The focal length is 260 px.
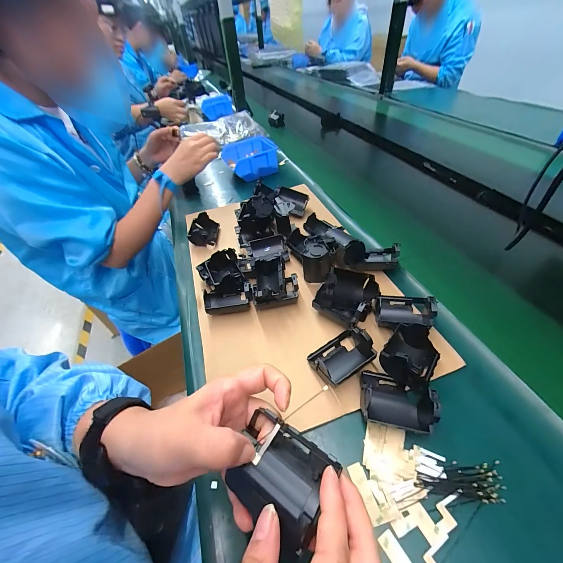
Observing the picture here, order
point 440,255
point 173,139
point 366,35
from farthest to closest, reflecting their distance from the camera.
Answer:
point 366,35 → point 173,139 → point 440,255

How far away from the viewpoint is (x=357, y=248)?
1.320 ft

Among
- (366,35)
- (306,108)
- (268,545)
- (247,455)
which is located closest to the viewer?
(268,545)

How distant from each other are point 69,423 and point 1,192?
468 millimetres

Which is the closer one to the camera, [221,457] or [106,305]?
[221,457]

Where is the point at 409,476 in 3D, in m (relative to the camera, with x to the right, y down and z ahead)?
(0.118, 0.179, 0.243)

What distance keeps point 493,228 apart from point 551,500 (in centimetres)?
42.6

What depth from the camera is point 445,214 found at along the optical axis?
1.805ft

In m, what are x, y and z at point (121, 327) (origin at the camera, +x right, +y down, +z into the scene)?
(-0.491, 0.141, 0.800)

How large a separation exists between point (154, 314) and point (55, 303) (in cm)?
126.2

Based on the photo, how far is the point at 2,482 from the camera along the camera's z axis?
0.15 meters

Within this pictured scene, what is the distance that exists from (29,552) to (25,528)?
13mm

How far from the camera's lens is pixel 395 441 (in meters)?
0.26

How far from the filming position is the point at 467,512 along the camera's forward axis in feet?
0.75

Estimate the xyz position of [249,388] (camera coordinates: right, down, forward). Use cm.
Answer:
(-2.4, 8.2, 20.1)

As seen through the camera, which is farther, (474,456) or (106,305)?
(106,305)

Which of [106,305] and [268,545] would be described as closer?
[268,545]

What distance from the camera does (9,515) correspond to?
0.507 feet

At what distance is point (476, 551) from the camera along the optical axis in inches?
8.41

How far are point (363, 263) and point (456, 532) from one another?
307mm

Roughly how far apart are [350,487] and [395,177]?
2.625 feet

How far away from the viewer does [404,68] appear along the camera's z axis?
1.53m

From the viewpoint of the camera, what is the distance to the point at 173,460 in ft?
0.52
